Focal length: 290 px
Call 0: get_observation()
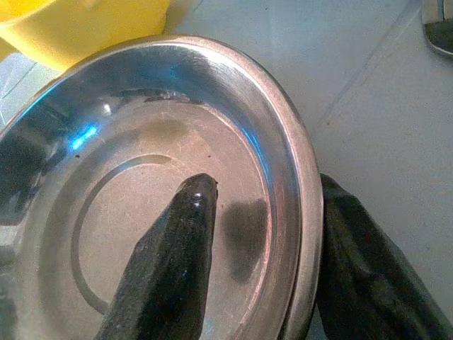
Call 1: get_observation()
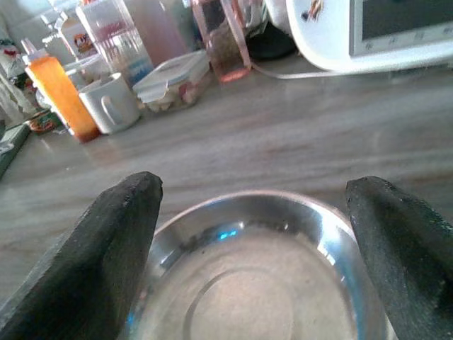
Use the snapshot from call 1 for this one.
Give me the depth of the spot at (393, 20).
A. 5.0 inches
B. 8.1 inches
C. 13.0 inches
C. 13.0 inches
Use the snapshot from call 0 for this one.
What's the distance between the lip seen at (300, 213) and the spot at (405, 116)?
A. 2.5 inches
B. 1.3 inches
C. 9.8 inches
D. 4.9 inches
A. 2.5 inches
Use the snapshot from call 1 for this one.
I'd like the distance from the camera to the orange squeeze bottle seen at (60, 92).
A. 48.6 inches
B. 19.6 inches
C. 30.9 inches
B. 19.6 inches
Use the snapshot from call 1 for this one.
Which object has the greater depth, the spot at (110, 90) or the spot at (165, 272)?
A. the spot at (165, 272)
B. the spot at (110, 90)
B. the spot at (110, 90)
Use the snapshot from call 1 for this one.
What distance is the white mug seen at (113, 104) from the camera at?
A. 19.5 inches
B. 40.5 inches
A. 19.5 inches
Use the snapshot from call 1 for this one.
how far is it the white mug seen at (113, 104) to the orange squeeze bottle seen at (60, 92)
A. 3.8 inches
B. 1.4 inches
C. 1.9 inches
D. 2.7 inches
A. 3.8 inches
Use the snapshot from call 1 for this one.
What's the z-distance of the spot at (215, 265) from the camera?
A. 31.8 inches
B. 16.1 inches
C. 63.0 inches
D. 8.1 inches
D. 8.1 inches
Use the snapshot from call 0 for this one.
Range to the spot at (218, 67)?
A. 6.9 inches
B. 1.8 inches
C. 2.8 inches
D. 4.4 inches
D. 4.4 inches
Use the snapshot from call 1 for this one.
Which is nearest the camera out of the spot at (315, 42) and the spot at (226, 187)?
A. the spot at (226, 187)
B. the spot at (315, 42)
A. the spot at (226, 187)
